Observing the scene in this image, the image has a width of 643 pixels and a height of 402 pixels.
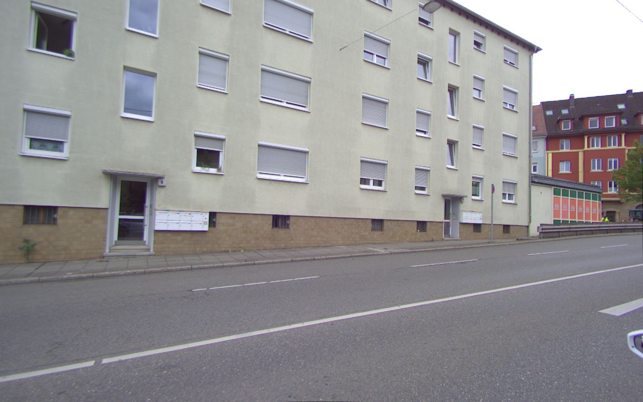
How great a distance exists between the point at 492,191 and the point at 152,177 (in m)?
18.6

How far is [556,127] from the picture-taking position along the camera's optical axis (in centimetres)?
5362

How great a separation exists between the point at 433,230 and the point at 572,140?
49795 mm

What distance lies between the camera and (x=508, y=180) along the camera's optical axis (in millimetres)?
21360

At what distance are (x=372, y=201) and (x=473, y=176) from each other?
7.87m

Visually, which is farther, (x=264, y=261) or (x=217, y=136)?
(x=217, y=136)

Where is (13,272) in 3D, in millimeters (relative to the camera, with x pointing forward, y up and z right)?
(7994, -1609, -7528)

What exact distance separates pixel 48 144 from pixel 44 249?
2.97m

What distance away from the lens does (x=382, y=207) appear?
15.9m

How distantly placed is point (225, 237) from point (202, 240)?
80 cm

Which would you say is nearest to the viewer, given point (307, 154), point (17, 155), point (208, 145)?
point (17, 155)

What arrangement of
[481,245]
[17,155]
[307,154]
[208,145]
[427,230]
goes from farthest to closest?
[427,230], [481,245], [307,154], [208,145], [17,155]

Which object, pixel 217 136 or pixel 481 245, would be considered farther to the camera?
pixel 481 245

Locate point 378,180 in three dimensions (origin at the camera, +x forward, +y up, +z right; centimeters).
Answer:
(1734, 115, 289)

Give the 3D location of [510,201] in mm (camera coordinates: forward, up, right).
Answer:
(21239, 93, 11994)

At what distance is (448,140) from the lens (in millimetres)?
18866

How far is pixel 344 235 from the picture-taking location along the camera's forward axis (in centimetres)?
1482

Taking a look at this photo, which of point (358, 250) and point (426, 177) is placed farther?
point (426, 177)

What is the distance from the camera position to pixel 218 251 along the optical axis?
38.8ft

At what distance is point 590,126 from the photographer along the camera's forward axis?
51.9 m

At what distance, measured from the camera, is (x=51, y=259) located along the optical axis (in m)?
9.47

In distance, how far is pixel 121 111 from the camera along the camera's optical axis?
35.0 feet

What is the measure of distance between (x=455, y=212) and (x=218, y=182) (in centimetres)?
1315
